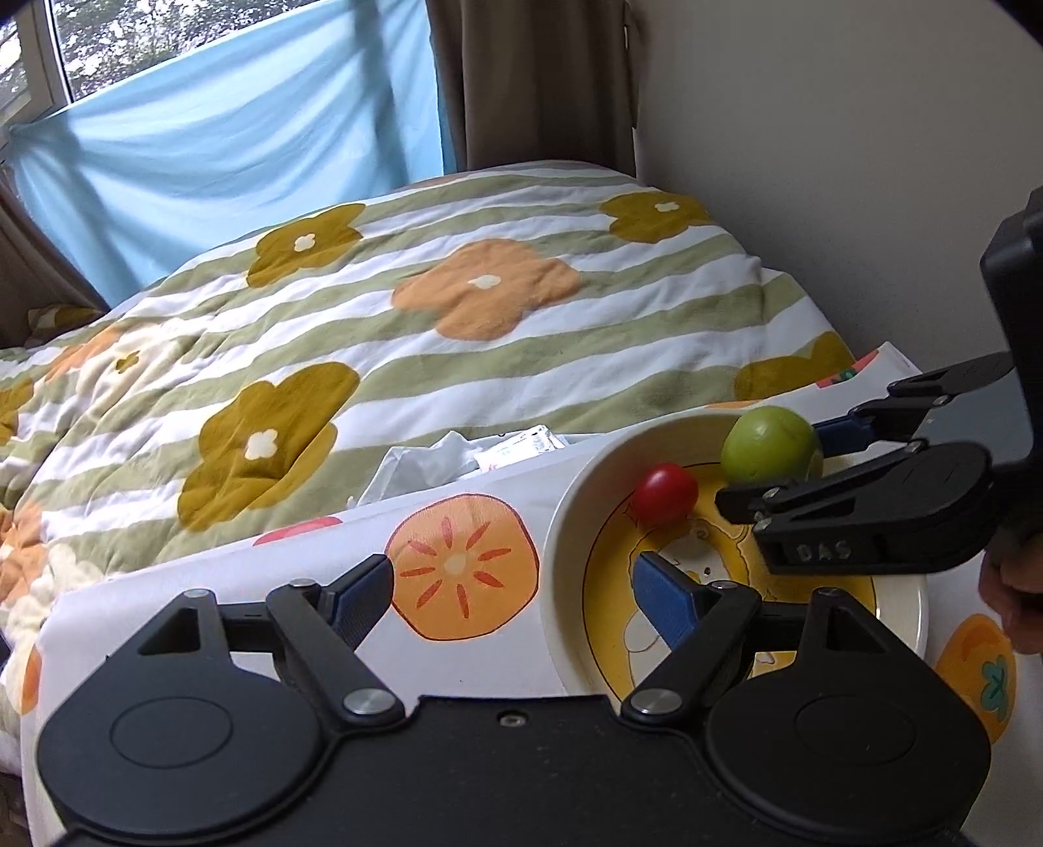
Of the two, the flowered striped quilt seen at (x=570, y=298) and the green apple seen at (x=769, y=442), which is closest to the camera?
green apple
Set the gripper width for the small red tomato seen at (x=668, y=492): how wide is it? Answer in cm. Just the number.
3.5
What's the as-the-crow-flies distance from the flowered striped quilt seen at (x=570, y=298) to the small red tomato seen at (x=668, y=492)? Answer in cm. Just the number.
52.1
